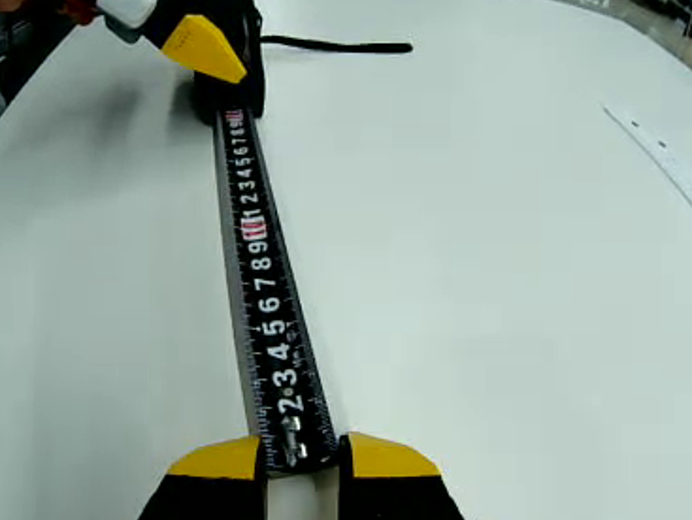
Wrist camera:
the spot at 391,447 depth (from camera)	3.8in
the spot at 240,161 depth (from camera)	7.9in
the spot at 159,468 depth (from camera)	4.6in
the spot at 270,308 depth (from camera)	5.7in
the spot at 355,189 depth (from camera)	8.2in
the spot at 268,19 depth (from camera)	14.9in
